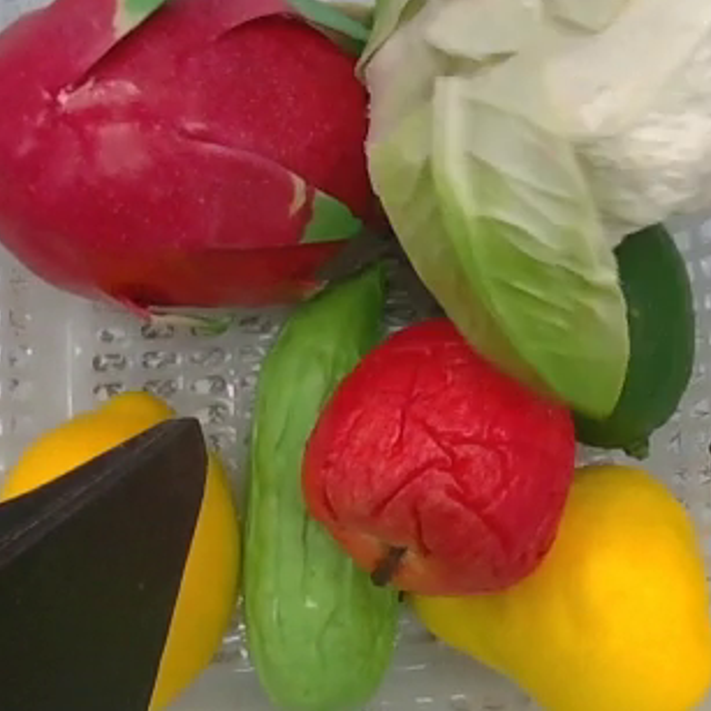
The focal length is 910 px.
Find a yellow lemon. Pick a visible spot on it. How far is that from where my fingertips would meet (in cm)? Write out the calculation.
Where the fingertips would meet: at (455, 444), depth ≈ 14.9 cm
Yellow lemon: at (605, 635), depth ≈ 22.9 cm
Ahead = object depth - fingertip depth = 22.9 - 14.9 = 8.0 cm
Right of the fingertips ≈ 3.7 cm
Down from the fingertips ≈ 5.9 cm
Straight-line distance = √(ahead² + right² + down²) = √(8.0² + 3.7² + 5.9²) = 10.6 cm
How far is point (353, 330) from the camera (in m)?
0.271
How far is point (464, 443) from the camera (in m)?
0.208
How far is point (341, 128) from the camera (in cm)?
23.4
